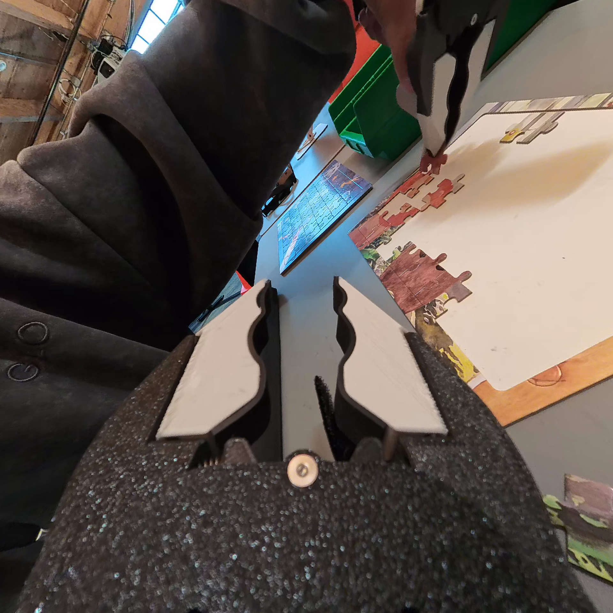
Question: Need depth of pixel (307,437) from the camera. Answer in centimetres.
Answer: about 22.4 centimetres

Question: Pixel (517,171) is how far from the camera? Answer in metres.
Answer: about 0.219 metres

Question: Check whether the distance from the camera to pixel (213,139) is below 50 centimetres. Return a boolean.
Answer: true

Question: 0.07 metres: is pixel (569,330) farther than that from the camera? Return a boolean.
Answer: true

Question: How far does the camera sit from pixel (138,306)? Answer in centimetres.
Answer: about 30.0 centimetres

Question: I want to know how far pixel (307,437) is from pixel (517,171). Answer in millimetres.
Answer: about 291 millimetres

